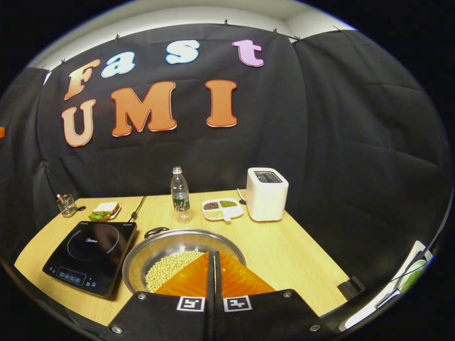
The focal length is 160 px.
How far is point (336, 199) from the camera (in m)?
0.680
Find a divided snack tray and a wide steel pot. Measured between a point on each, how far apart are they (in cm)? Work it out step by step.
Divided snack tray: pixel (217, 212), depth ≈ 59.2 cm
Wide steel pot: pixel (165, 242), depth ≈ 37.4 cm
Offset in the image plane ≈ 14.7 cm
Depth offset = 59.2 − 37.4 = 21.8 cm
Straight-line distance = √(offset in the image plane² + depth offset²) = √(14.7² + 21.8²) = 26.3 cm
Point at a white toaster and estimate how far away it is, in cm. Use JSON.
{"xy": [265, 193], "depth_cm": 49.4}
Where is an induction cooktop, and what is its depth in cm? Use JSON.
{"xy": [98, 252], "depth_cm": 31.2}
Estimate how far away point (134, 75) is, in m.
0.581
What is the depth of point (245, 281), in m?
0.088
